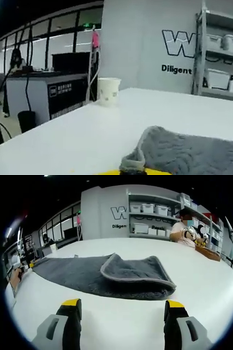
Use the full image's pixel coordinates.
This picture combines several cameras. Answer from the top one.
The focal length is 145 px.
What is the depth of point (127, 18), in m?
2.193
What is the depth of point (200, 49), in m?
2.074
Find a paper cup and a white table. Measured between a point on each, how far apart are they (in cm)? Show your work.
Paper cup: at (108, 90), depth ≈ 43.3 cm
White table: at (46, 161), depth ≈ 16.2 cm
Difference in the image plane ≈ 12.9 cm
Depth difference = 43.3 - 16.2 = 27.1 cm
Total distance = sqrt(difference in the image plane^2 + depth difference^2) = sqrt(12.9^2 + 27.1^2) = 30.0 cm
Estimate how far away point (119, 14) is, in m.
2.190
